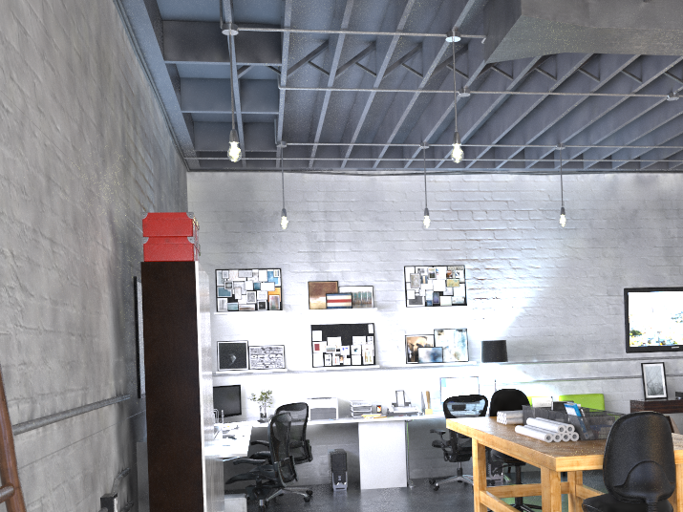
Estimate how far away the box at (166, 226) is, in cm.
455.6
